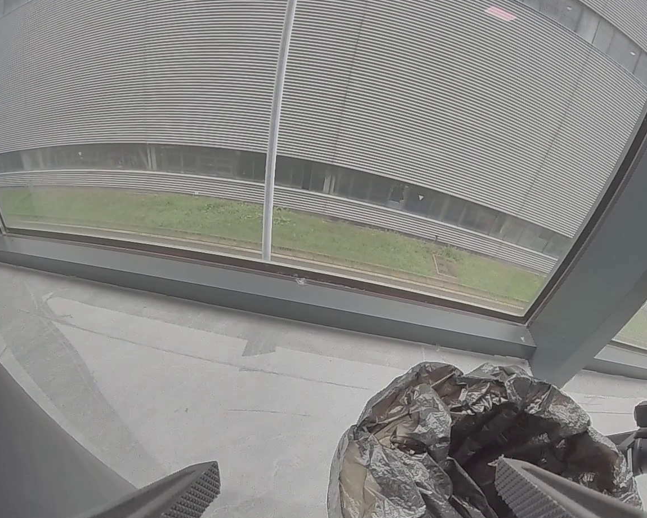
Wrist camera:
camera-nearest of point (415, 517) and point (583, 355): Point (415, 517)
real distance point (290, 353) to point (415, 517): 14.8 inches
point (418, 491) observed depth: 4.4 inches
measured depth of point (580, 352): 15.0 inches
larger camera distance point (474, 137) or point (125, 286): Point (125, 286)
